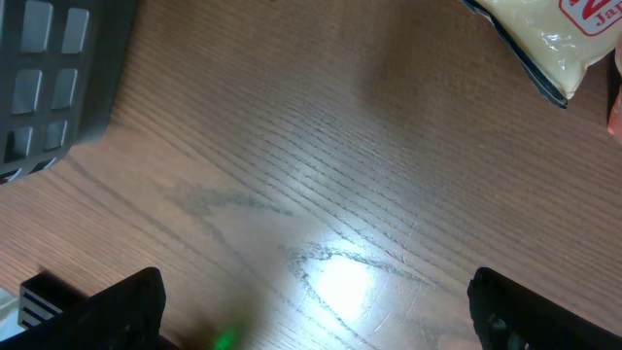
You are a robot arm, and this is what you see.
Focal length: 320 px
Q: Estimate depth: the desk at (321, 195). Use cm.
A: Maybe 22.1 centimeters.
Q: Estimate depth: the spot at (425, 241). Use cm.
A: Maybe 21.1 centimeters.
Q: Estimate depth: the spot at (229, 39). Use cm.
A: Maybe 20.6 centimeters.
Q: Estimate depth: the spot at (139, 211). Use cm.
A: Maybe 26.7 centimeters.
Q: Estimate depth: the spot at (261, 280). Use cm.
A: Maybe 25.4 centimeters.
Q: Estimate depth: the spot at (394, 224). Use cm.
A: Maybe 21.3 centimeters.
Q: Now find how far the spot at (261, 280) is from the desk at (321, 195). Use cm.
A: It's about 9.1 centimeters.
